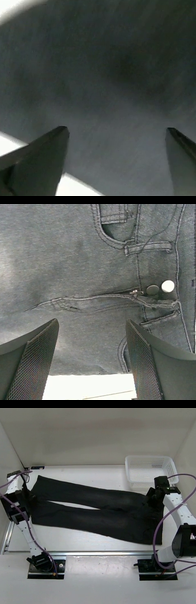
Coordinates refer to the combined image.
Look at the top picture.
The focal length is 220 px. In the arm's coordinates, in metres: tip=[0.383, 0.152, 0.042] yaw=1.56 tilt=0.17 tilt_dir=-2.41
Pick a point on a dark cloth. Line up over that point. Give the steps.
Dark cloth: at (134, 54)
Going straight down, the gripper lands at: (122, 102)
Error right in the picture: about 0.008 m
Error up in the picture: about 0.043 m
Picture right, in the arm's axes = (cos(yaw), sin(yaw)) = (cos(1.56), sin(1.56)) = (0.011, 1.000)
Picture up, in the arm's axes = (-sin(yaw), cos(yaw)) = (-1.000, 0.011)
Move = error right * picture right + error up * picture up = 0.008 * (0.011, 1.000) + 0.043 * (-1.000, 0.011) = (-0.043, 0.008) m
Goal = tip + move = (0.383, 0.152) + (-0.043, 0.008) = (0.340, 0.160) m
Length of the move = sqrt((-0.043)^2 + 0.008^2) = 0.044 m
Already lined up (within 0.02 m)? 0.044 >= 0.02, so no
